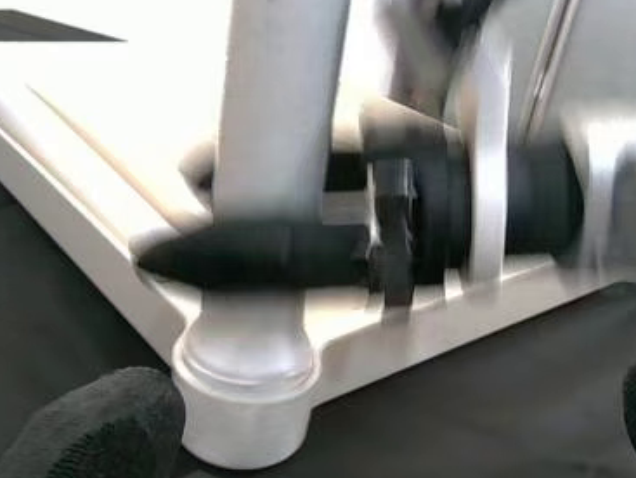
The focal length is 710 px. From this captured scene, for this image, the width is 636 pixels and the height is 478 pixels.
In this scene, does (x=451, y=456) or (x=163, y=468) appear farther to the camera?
(x=451, y=456)

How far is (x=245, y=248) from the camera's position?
0.24 meters

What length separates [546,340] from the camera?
39.9 cm

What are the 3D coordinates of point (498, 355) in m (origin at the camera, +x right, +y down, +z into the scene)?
(0.097, 0.063, 0.374)

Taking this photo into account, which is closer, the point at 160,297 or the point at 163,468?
the point at 163,468

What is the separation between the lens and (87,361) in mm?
312

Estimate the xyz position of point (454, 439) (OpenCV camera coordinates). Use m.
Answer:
(0.061, 0.088, 0.304)

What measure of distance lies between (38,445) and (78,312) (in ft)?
0.94

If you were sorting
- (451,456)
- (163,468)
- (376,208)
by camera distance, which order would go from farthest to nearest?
(451,456) > (376,208) > (163,468)

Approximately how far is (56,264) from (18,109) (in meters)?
0.13

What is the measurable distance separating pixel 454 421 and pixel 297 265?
0.13m

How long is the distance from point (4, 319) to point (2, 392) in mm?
54

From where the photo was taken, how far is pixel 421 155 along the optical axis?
244mm

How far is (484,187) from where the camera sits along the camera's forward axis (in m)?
0.23

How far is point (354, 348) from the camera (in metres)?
0.31

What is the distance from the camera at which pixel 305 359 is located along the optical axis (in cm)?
26.9

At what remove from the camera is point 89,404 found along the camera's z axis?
82 mm

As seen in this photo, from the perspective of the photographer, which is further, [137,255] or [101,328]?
[101,328]

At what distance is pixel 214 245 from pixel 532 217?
4.27 inches

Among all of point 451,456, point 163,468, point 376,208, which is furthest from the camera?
point 451,456

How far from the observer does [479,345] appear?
0.38 metres

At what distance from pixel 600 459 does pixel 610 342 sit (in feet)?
0.40

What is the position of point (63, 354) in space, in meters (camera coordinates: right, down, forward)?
(-0.112, 0.051, 0.315)
